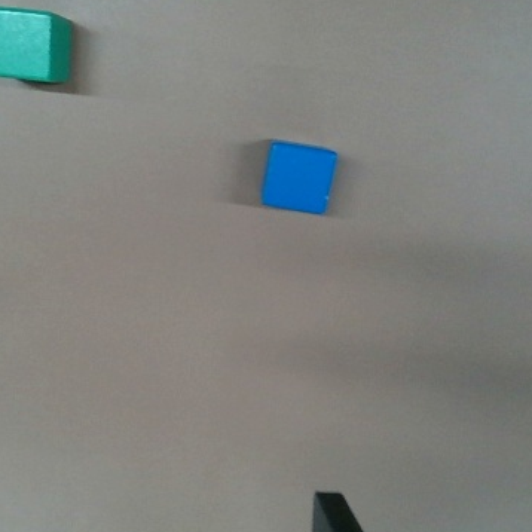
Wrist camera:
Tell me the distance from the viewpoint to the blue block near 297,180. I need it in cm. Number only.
45.3
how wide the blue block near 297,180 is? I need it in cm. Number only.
5.1
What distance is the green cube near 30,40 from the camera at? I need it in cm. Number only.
43.3
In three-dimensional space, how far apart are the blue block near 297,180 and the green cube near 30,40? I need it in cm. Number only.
23.1
